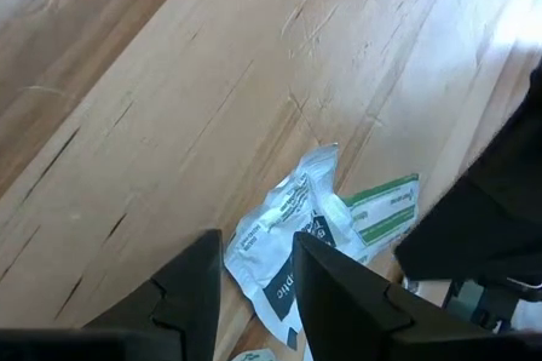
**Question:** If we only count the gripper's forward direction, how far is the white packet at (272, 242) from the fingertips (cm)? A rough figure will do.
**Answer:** About 1 centimeter

